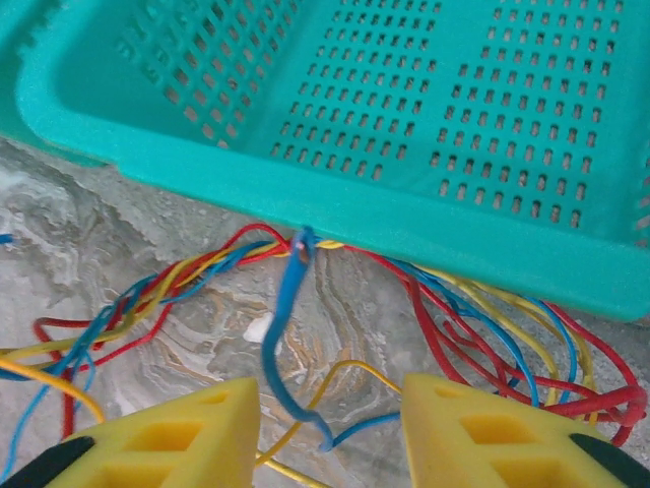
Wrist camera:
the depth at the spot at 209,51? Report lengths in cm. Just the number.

19.8

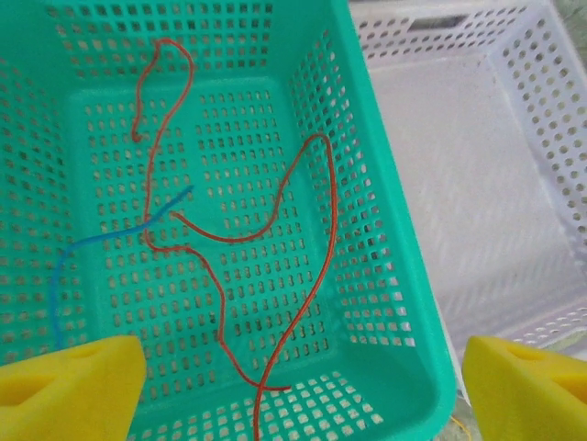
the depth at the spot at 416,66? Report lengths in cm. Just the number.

40.6

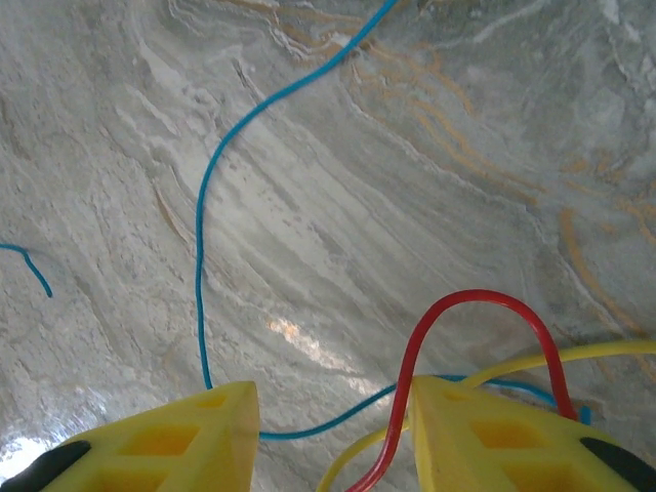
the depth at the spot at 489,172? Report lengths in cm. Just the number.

10.5

